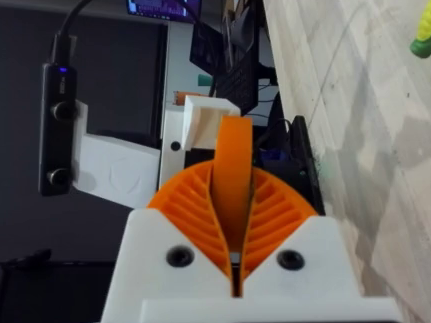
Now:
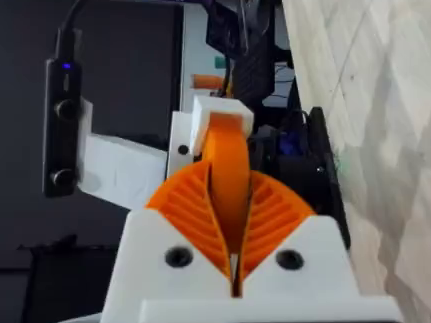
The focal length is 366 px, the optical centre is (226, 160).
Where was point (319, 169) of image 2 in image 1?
[301, 173]
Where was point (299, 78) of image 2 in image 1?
[282, 90]
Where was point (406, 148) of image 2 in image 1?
[381, 150]
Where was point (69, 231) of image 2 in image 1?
[43, 246]
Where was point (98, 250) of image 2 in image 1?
[73, 266]
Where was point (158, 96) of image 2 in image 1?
[140, 112]
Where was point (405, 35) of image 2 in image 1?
[380, 46]
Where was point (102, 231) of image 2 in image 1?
[78, 246]
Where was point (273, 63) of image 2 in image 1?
[257, 80]
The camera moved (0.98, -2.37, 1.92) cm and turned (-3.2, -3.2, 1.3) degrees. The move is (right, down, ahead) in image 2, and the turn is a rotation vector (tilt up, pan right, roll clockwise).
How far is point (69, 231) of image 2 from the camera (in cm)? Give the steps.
Match in image 1: (43, 246)
Lens distortion: small
With the camera's turn undone = (43, 246) rotated by (3.2, 3.2, -1.3) degrees = (71, 227)
Disparity in y = 227 - 231 = -4 px, too small to triangulate
Depth by eye: about 215.9 cm
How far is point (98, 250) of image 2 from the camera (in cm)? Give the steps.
Match in image 1: (73, 266)
Lens distortion: small
With the camera's turn undone = (73, 266) rotated by (3.2, 3.2, -1.3) degrees = (101, 245)
Disparity in y = 245 - 250 = -5 px, too small to triangulate
Depth by eye: about 199.5 cm
